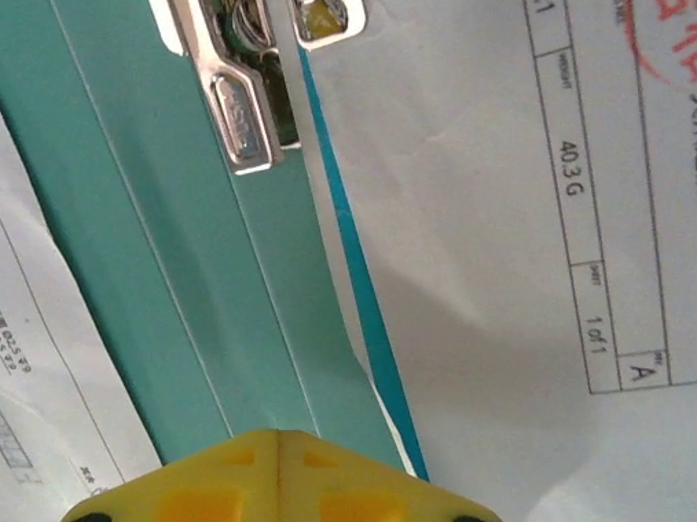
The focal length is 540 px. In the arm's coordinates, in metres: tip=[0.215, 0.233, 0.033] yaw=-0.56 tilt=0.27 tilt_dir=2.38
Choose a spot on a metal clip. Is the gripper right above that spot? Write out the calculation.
Metal clip: at (250, 87)
Where the gripper would land: (305, 393)
Offset right in the image ≈ -0.008 m
Offset up in the image ≈ 0.060 m
Image right, in the arm's axes = (cos(yaw), sin(yaw)) = (cos(-0.56), sin(-0.56)) = (0.847, -0.531)
Image up, in the arm's axes = (-sin(yaw), cos(yaw)) = (0.531, 0.847)
Move = offset right × image right + offset up × image up = -0.008 × (0.847, -0.531) + 0.060 × (0.531, 0.847) = (0.025, 0.055) m
New position = tip + move = (0.215, 0.233) + (0.025, 0.055) = (0.240, 0.288) m
Length of the move = √(0.025² + 0.055²) = 0.060 m
Lined up (within 0.02 m)? 0.060 ≥ 0.02, so no
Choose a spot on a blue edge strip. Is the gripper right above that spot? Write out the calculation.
Blue edge strip: at (366, 307)
Where the gripper would land: (305, 393)
Offset right in the image ≈ 0.011 m
Offset up in the image ≈ 0.021 m
Image right, in the arm's axes = (cos(yaw), sin(yaw)) = (cos(-0.56), sin(-0.56)) = (0.847, -0.531)
Image up, in the arm's axes = (-sin(yaw), cos(yaw)) = (0.531, 0.847)
Move = offset right × image right + offset up × image up = 0.011 × (0.847, -0.531) + 0.021 × (0.531, 0.847) = (0.020, 0.012) m
New position = tip + move = (0.215, 0.233) + (0.020, 0.012) = (0.235, 0.245) m
Length of the move = √(0.020² + 0.012²) = 0.023 m
Lined up (within 0.02 m)? 0.023 ≥ 0.02, so no
